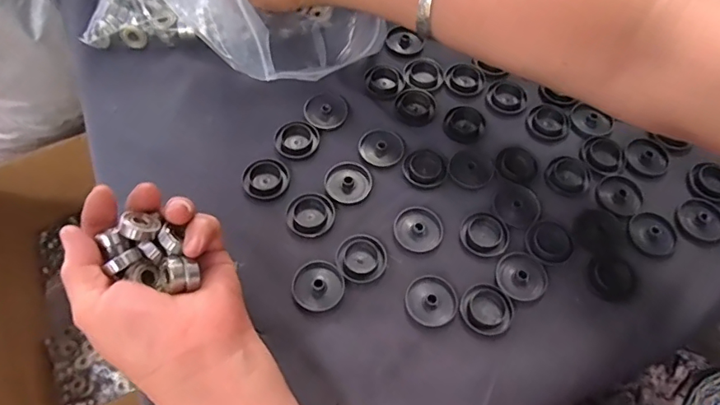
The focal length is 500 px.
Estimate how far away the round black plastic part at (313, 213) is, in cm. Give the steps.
Edge pixels: (286, 215), (335, 215)
Physical size ~ 3.4 cm
Size in pixels = 335 - 286 = 49 px
Depth = focal length * physical size / size in pixels = 500 * 3.4 / 49 = 34.7 cm
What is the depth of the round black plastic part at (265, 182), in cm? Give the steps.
Edge pixels: (241, 179), (289, 179)
Physical size ~ 3.4 cm
Size in pixels = 289 - 241 = 48 px
Depth = focal length * physical size / size in pixels = 500 * 3.4 / 48 = 35.4 cm
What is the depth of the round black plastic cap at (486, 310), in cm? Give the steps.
Edge pixels: (459, 310), (513, 310)
Physical size ~ 3.5 cm
Size in pixels = 513 - 459 = 54 px
Depth = focal length * physical size / size in pixels = 500 * 3.5 / 54 = 32.4 cm
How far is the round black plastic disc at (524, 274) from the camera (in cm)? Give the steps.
Edge pixels: (494, 276), (547, 277)
Physical size ~ 3.5 cm
Size in pixels = sqrt((547 - 494)**2 + (277 - 276)**2) = 53 px
Depth = focal length * physical size / size in pixels = 500 * 3.5 / 53 = 33.0 cm
